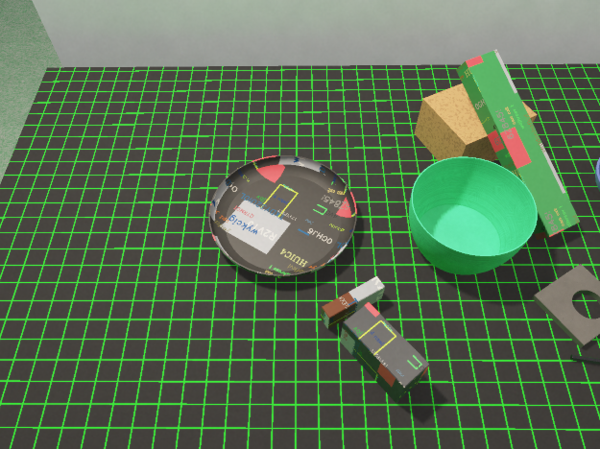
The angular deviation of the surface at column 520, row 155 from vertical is 63 deg.
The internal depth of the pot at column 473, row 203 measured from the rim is 8 cm.
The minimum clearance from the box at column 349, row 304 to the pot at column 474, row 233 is 7 cm.
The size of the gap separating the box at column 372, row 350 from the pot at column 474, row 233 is 10 cm.
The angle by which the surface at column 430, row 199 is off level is 68 deg.
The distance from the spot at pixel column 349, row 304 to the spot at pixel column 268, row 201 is 20 cm.
